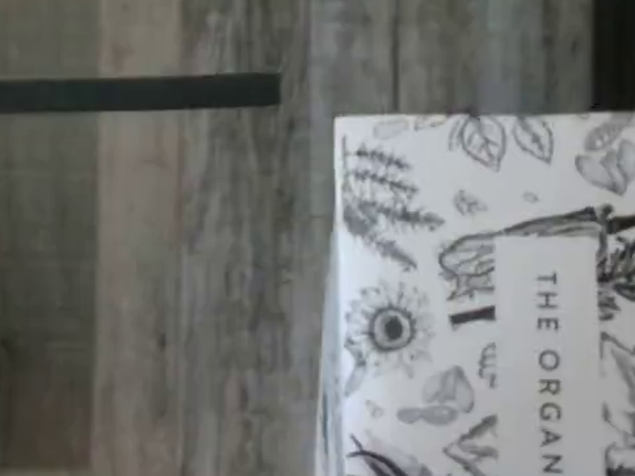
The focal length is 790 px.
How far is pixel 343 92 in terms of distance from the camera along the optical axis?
1.428 ft

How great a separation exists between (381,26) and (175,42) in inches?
4.50

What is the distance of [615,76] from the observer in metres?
0.407

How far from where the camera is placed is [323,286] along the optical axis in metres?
0.428

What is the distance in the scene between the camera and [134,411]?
0.428 meters

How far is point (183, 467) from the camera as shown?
42.5 cm

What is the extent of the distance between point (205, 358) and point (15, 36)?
0.210 metres

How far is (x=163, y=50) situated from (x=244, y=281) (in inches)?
5.37

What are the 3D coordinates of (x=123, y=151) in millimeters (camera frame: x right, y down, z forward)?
(-108, -48, 437)

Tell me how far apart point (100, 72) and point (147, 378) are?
0.172m

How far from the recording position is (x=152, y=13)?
1.448 feet

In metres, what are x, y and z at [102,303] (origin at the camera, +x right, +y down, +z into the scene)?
(-0.118, 0.036, 0.432)

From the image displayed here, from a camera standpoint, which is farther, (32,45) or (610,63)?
(32,45)

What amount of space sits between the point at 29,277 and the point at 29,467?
0.103 metres

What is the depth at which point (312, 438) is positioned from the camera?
16.66 inches

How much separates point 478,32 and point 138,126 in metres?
0.193

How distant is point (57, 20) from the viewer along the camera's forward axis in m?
0.443

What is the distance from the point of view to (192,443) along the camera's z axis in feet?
1.397

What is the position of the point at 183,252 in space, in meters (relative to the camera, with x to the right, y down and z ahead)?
(-0.074, 0.008, 0.433)
